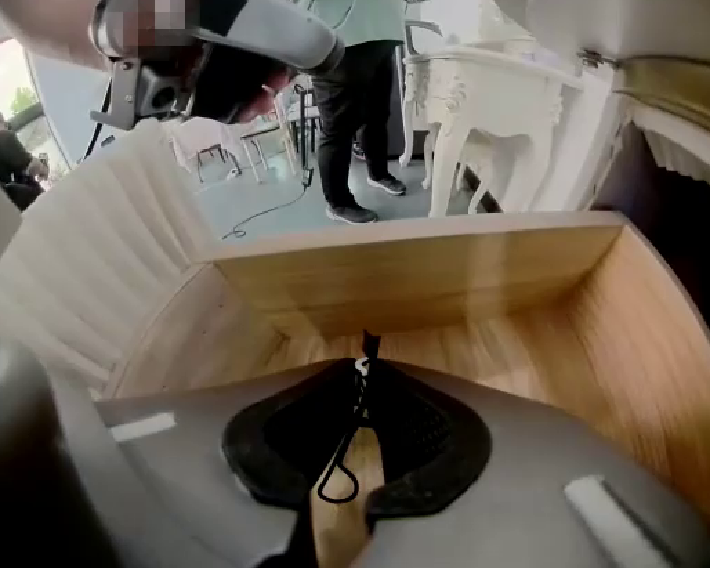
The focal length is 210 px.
Is it more than 91cm from the camera to the point at (x=358, y=156)? Answer yes or no. yes
Is the point at (x=304, y=195) further away from the camera than the point at (x=444, y=97)? Answer yes or no. yes
Report the depth value at the point at (x=203, y=143). In centimeters, please. Tell me briefly. The point at (x=203, y=143) sits about 147cm away.
I'd like the distance from the camera to the point at (x=481, y=206). In centimeters, please. Tell me briefly. I'd estimate 95cm.
What's the 3D distance the point at (x=543, y=136) to the point at (x=203, y=143), in centimeters? Tell me briefly. approx 244cm
